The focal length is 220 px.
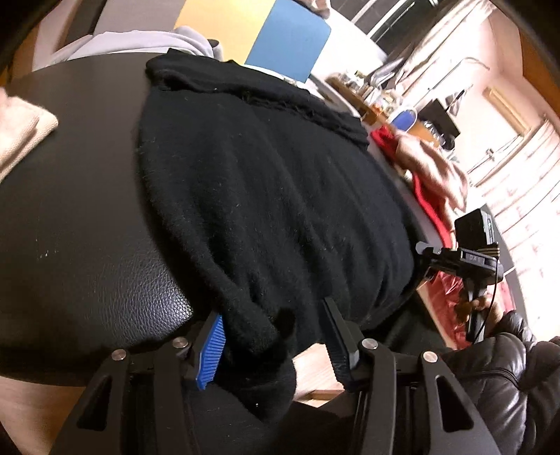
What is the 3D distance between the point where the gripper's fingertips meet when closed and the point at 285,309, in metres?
0.011

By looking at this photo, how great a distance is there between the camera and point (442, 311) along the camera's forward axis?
864mm

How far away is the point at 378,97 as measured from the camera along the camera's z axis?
115.3 cm

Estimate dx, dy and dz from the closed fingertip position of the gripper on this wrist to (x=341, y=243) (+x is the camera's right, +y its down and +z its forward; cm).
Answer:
(6.0, -3.4, 5.8)

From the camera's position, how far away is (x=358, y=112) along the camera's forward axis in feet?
3.874

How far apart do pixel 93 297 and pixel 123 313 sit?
0.065 ft

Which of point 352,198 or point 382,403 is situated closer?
point 382,403

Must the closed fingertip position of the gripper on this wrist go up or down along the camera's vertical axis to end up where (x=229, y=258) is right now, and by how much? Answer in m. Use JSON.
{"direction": "up", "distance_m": 0.026}

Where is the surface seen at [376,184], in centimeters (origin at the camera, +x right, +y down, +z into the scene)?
(16.5, -9.6, 31.5)

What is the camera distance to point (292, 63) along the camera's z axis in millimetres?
828

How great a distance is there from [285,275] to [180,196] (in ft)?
0.292

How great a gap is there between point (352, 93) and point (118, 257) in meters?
1.594

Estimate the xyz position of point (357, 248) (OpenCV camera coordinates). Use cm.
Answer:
(7.8, 0.5, 19.6)

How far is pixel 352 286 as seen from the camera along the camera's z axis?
177 mm

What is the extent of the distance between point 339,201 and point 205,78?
255 millimetres

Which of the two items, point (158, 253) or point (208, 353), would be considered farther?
point (158, 253)

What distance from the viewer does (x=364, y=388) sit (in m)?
0.061

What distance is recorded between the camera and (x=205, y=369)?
6.8cm

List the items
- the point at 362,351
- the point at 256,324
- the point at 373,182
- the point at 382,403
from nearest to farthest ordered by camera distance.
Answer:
the point at 382,403, the point at 362,351, the point at 256,324, the point at 373,182

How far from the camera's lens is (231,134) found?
190 mm

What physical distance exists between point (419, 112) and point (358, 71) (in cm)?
112.7

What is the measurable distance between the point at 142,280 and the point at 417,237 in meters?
0.338

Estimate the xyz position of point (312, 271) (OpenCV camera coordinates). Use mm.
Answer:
(27, 21, 159)

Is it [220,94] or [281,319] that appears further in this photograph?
[220,94]

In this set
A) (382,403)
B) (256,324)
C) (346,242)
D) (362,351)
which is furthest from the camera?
(346,242)

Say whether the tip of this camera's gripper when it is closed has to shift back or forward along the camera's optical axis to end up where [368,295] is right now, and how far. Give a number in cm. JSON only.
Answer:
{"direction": "forward", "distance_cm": 5.4}

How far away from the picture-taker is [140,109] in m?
0.171
